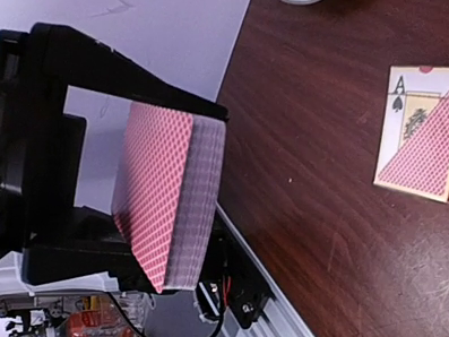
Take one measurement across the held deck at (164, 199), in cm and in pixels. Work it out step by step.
Real size ≈ 6.0 cm
Edges: (149, 281), (181, 112)
Size in pixels = √((181 - 149)² + (281 - 112)²) = 172 px
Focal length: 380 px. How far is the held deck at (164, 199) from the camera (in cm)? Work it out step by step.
Distance from the camera = focal length · real size / size in pixels = 380 · 6.0 / 172 = 13.3 cm
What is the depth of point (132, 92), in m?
0.139
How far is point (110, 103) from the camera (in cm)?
53.7
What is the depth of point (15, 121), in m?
0.132
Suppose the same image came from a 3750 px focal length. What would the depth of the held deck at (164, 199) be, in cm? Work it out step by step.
Distance from the camera = focal length · real size / size in pixels = 3750 · 6.0 / 172 = 130.8 cm
